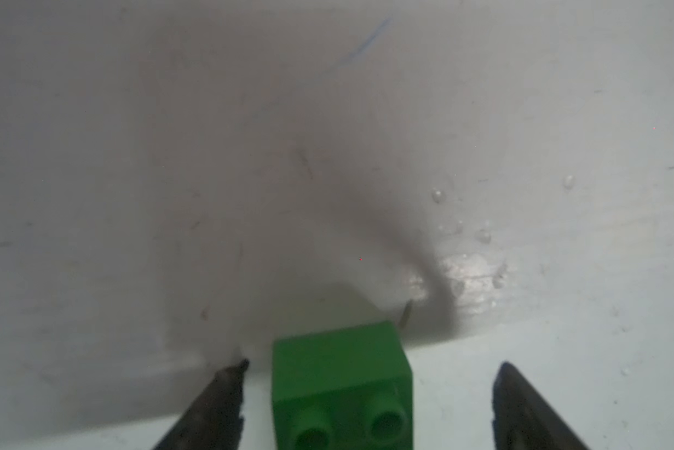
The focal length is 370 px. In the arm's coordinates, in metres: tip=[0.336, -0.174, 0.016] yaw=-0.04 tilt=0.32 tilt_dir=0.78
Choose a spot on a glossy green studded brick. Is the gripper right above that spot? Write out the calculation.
Glossy green studded brick: at (341, 397)
Spot straight below the gripper: (364, 381)
Error right in the picture: about -0.008 m
Error up in the picture: about 0.012 m (as if seen from straight overhead; perspective puts the point's pixel below the landing spot)
Picture right, in the arm's axes = (cos(yaw), sin(yaw)) = (cos(-0.04), sin(-0.04)) = (0.999, -0.040)
Picture up, in the arm's axes = (-sin(yaw), cos(yaw)) = (0.040, 0.999)
Move = error right * picture right + error up * picture up = -0.008 * (0.999, -0.040) + 0.012 * (0.040, 0.999) = (-0.008, 0.012) m
Goal = tip + move = (0.336, -0.174) + (-0.008, 0.012) = (0.328, -0.162) m
Distance to move = sqrt((-0.008)^2 + 0.012^2) = 0.014 m
Lined up (within 0.02 m)? 0.014 < 0.02, so yes
